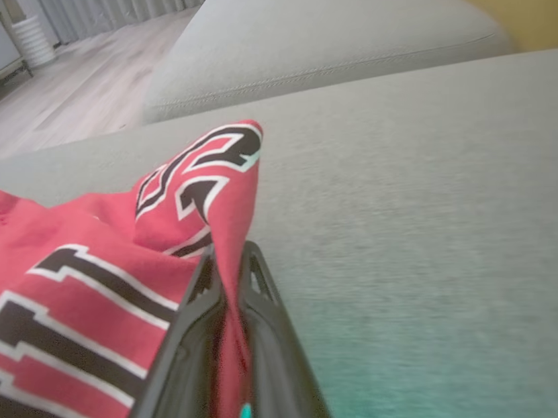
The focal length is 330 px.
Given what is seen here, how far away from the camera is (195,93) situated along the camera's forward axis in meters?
0.493

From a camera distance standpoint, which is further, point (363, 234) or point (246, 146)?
point (363, 234)

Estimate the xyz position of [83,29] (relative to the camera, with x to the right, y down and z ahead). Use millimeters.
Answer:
(-1983, -1852, 3188)

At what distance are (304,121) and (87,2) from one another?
3886 mm

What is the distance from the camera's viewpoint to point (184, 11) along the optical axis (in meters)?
3.020

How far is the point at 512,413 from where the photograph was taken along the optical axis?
0.108 meters

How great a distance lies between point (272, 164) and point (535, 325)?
15.2 centimetres

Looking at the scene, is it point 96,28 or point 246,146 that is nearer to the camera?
point 246,146

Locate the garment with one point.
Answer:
(66, 293)

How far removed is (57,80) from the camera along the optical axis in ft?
7.004

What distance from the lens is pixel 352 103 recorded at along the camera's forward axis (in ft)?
0.919

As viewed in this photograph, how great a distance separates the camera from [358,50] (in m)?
0.471

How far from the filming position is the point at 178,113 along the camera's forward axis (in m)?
0.497

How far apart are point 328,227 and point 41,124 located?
6.109 ft

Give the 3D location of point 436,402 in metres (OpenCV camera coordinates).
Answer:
(0.051, 0.063, 0.112)

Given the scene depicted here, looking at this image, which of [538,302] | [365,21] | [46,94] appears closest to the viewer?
[538,302]

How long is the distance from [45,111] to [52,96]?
0.242 meters

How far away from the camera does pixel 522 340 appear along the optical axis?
0.124m

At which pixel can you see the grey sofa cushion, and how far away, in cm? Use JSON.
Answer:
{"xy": [435, 193], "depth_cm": 18.2}
